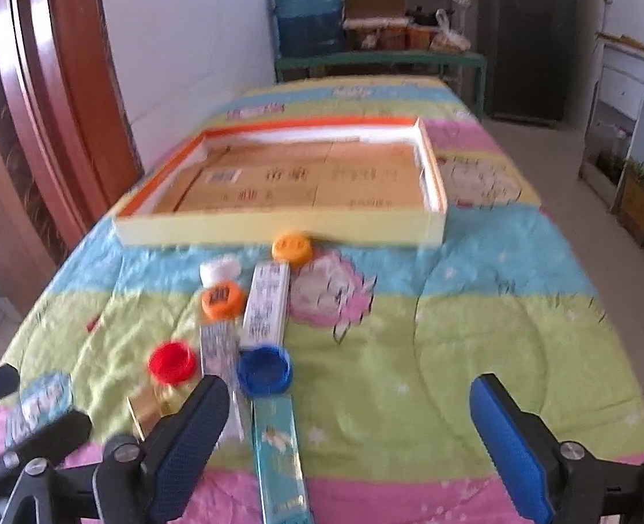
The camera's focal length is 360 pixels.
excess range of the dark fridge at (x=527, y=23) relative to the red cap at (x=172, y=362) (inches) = 54.2
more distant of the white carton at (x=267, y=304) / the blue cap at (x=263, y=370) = white carton
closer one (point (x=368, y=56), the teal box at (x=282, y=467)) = teal box at (x=282, y=467)
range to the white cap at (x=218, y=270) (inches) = 9.8
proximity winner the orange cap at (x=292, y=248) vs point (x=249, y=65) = orange cap at (x=292, y=248)
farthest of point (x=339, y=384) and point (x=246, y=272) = point (x=246, y=272)
